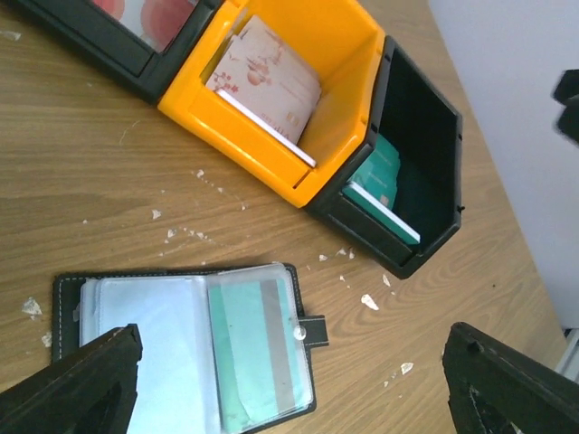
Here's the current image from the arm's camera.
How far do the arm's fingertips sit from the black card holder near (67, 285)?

5.7 inches.

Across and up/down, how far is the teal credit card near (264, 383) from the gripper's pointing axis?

Left 0.6 inches, then down 4.6 inches.

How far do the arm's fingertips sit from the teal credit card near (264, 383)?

5.8 inches.

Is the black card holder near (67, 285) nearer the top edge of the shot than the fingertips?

Yes.

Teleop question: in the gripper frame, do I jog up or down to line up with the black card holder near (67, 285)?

Down.

